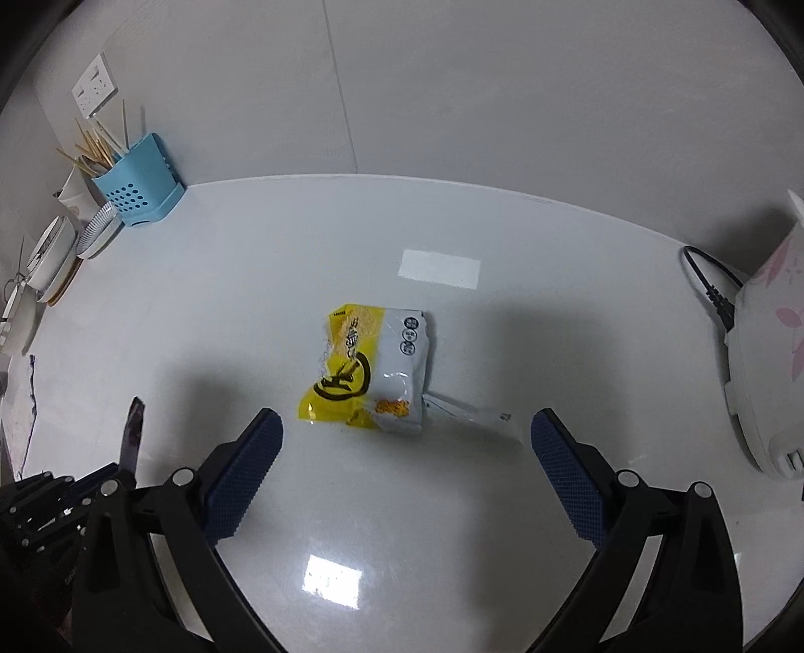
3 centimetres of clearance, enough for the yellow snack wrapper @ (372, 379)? No
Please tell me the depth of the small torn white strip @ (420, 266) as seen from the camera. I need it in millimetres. Around 259 millimetres
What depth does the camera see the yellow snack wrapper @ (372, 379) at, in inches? Around 7.5 inches
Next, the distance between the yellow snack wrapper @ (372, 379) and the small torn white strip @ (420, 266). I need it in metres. Around 0.114 metres
